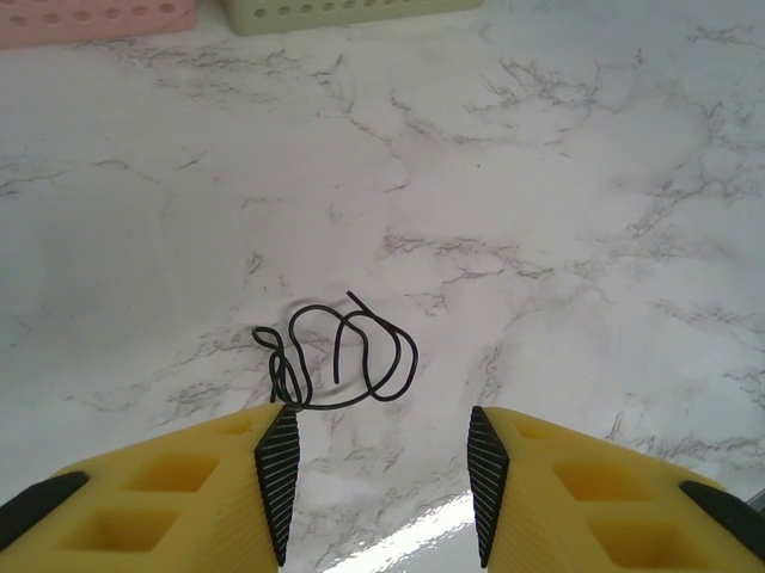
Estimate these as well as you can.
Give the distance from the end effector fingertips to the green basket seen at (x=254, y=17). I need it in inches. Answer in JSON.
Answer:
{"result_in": 11.1}
